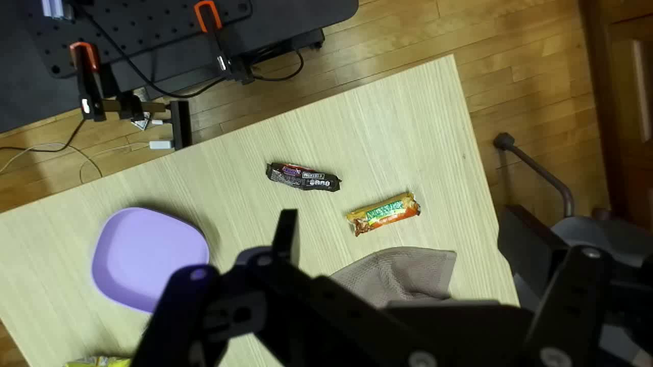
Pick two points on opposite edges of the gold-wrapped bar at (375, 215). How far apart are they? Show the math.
Real size ≈ 12.3 cm
Edge pixels: (350, 224), (417, 201)
Size in the image = √((417 - 350)² + (224 - 201)²) = 71 px
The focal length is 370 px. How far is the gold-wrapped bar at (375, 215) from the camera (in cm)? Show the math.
Depth = focal length × real size / size in the image = 370 × 12.3 / 71 = 64.1 cm
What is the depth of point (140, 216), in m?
0.647
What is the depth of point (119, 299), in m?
0.656
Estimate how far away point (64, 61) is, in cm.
52.8
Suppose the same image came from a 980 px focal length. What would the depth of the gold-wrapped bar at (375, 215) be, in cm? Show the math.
Depth = focal length × real size / size in the image = 980 × 12.3 / 71 = 169.8 cm
